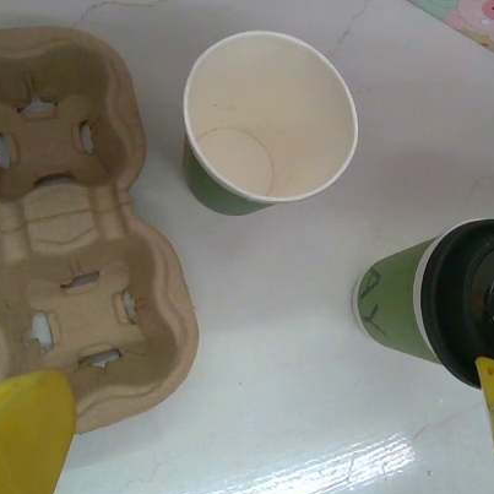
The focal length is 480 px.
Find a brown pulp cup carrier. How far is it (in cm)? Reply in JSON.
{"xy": [75, 289], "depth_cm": 27.8}
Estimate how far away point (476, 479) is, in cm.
35.8
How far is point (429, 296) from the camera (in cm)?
24.6
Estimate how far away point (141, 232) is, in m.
0.261
